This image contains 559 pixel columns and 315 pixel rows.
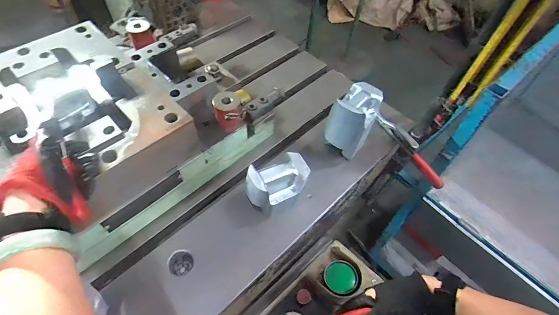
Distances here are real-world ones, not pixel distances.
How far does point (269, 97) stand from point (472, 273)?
878 mm

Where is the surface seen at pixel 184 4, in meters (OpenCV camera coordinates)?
(-0.155, -0.249, 0.516)

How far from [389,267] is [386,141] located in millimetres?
869

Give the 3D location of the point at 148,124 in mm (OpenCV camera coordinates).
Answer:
(-207, -52, 500)

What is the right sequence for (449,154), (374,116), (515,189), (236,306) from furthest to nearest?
(515,189), (449,154), (374,116), (236,306)

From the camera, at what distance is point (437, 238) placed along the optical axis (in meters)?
1.065

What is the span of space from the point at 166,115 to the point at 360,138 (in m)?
0.385

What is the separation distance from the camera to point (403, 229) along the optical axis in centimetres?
147.9

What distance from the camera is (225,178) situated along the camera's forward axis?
0.711 m

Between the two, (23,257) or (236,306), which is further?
(236,306)

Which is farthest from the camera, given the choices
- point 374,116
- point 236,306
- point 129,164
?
point 374,116

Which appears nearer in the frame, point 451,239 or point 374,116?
point 374,116

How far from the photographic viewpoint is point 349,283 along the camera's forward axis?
69.1cm

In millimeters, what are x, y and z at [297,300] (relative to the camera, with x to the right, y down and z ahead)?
(38, 295, 651)

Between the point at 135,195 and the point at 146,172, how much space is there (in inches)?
1.65

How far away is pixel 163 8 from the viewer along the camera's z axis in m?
0.496

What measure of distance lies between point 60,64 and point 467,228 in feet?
3.554

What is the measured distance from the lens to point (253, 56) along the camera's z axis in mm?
930

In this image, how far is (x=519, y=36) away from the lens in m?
0.677

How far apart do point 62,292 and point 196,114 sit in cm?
39.9

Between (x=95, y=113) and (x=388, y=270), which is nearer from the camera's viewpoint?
(x=95, y=113)

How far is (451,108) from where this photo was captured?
0.869m

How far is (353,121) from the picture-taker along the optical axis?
639mm
